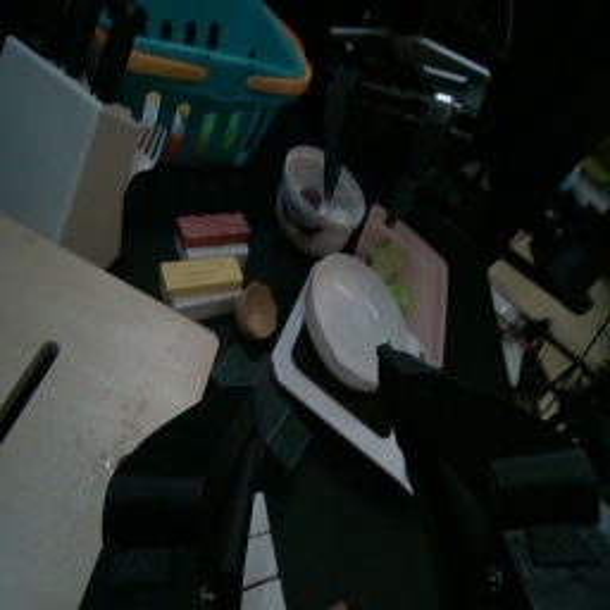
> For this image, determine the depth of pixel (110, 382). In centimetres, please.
18.7 centimetres.
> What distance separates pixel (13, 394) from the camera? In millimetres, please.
169 millimetres.
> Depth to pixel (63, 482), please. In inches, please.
6.2 inches.
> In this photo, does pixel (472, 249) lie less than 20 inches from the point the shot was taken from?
No.
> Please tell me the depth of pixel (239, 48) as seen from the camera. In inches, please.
21.6 inches.
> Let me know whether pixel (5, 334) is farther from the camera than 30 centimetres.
No.
